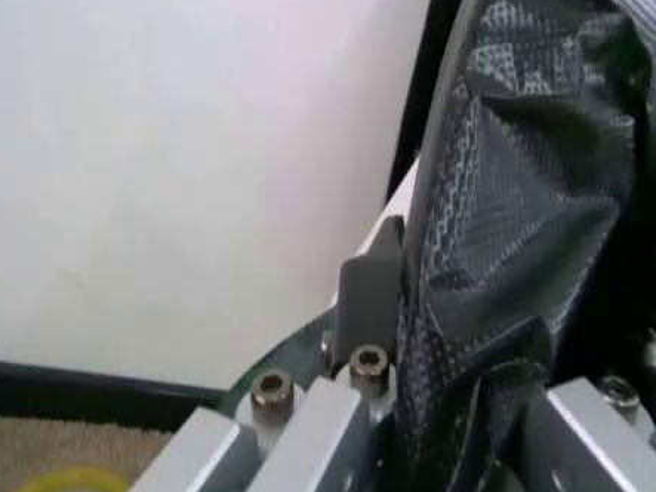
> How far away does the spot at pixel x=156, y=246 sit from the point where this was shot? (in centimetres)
About 45 cm.
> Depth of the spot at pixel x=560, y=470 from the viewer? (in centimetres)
About 8 cm.
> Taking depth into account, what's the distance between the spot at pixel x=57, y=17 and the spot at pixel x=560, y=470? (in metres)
About 0.40 m.
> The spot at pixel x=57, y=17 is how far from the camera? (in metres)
About 0.37 m.
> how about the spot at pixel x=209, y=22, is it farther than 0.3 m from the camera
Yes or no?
Yes.
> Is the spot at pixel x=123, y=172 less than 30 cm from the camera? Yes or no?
No.
